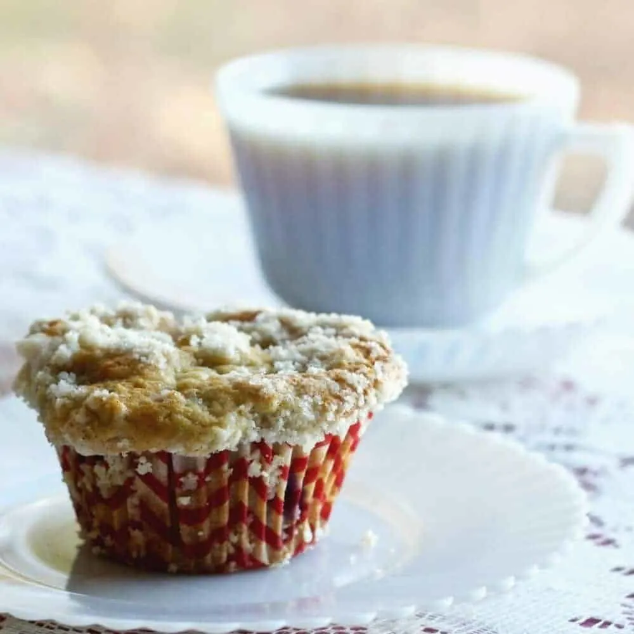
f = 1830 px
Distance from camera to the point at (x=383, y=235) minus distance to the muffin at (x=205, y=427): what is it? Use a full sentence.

The camera's distance to the point at (x=383, y=235) is greater than its distance to the muffin at (x=205, y=427) by 11.5 cm.

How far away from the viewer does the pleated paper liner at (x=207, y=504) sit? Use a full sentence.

From the look of it, the pleated paper liner at (x=207, y=504) is 35.6 cm from the camera.

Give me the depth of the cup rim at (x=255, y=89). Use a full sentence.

The cup rim at (x=255, y=89) appears at a camera distance of 48.6 cm.

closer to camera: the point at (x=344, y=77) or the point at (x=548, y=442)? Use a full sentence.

Comparing how far the point at (x=344, y=77) and the point at (x=548, y=442) are from the camera, the nearer is the point at (x=548, y=442).

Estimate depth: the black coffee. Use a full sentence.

The camera's distance to the black coffee comes out to 49.6 cm.

